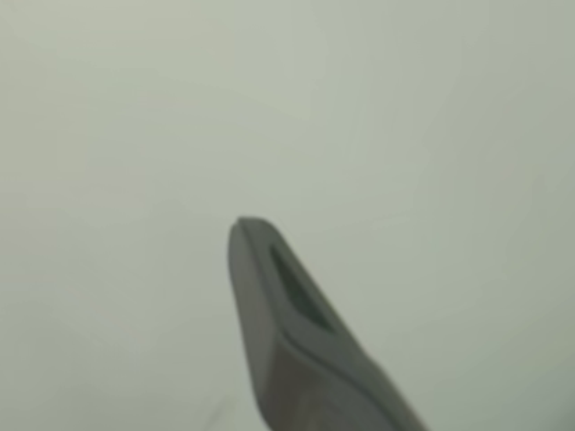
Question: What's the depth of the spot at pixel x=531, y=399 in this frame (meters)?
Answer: 0.520 meters

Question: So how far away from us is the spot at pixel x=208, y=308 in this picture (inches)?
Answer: 20.2 inches

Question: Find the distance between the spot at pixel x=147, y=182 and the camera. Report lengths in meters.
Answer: 0.470 meters

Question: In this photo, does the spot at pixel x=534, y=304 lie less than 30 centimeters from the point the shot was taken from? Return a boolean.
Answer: false

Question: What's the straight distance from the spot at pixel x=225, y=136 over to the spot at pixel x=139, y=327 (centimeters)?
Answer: 17.4 centimeters

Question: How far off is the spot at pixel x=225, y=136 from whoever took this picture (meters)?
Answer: 0.450 meters

